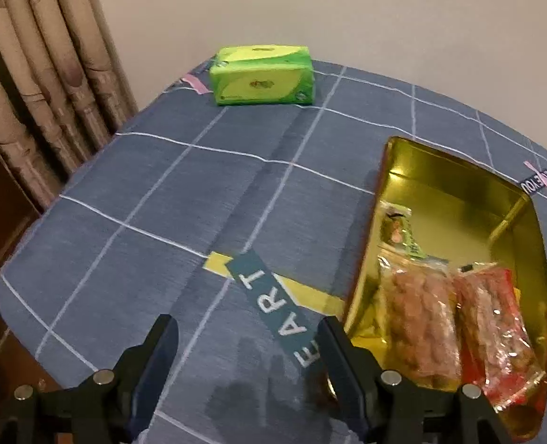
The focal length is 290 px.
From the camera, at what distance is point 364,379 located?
72mm

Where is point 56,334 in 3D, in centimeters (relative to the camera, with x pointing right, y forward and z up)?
(-18.5, 18.5, -9.5)

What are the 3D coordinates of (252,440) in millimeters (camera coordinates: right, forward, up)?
(-10, 148, -139)

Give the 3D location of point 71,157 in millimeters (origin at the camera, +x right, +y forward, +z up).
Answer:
(-530, 624, 183)

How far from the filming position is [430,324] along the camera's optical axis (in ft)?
0.46

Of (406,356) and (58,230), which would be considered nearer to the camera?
(406,356)

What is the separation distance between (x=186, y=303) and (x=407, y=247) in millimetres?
175

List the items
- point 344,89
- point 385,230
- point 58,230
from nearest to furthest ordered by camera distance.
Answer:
point 385,230 → point 58,230 → point 344,89

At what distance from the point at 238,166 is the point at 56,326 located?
0.24m

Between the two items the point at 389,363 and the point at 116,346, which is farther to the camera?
the point at 116,346

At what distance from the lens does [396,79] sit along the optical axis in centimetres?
44.2

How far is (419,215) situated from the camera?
0.26 metres

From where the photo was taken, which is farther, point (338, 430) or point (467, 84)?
point (467, 84)

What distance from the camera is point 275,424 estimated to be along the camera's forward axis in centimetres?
15.5

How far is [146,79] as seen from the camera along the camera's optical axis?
2.199 ft

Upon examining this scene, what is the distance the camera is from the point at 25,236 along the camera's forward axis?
25.1 cm

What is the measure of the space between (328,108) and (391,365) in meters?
0.33

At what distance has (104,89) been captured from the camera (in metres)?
0.64

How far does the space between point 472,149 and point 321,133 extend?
0.22 meters

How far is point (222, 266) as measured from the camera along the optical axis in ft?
0.74

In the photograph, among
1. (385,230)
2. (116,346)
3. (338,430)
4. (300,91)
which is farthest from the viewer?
(300,91)

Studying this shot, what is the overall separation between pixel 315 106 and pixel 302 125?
0.174 ft

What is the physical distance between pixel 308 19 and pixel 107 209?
1.484 ft
